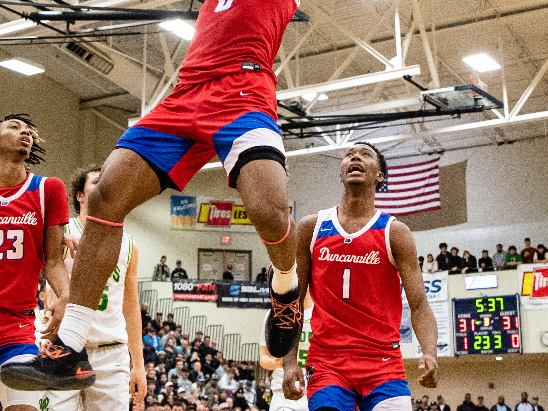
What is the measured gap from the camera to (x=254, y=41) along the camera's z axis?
3.76m

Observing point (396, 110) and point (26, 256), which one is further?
point (396, 110)

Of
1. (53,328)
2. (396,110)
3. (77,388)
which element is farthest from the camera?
(396,110)

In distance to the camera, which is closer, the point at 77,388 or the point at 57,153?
the point at 77,388

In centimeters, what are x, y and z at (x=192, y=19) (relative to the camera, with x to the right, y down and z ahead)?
(-132, -301, 1574)

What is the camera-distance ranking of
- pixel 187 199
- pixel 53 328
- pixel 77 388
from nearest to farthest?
pixel 77 388 < pixel 53 328 < pixel 187 199

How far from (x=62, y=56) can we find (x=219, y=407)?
11770mm

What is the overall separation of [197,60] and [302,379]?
6.43 ft

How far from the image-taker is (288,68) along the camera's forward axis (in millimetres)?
24859

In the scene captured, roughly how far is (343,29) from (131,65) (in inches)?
298

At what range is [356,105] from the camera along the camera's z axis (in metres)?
29.1

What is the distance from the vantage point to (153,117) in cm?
365

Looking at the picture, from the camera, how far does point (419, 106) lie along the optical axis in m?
27.0

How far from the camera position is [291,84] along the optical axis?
22.5 metres

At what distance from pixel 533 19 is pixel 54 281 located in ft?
68.2

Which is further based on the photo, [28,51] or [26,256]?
[28,51]

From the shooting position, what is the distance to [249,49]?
375 centimetres

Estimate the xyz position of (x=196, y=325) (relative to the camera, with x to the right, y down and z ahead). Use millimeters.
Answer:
(-2195, 3348, 28087)

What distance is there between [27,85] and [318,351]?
23935 millimetres

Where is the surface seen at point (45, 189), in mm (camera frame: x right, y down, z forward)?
(-1137, -78, 4874)

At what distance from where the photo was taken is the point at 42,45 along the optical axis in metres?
25.7

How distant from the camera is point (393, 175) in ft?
88.0

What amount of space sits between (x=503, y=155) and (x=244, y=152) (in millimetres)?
29127
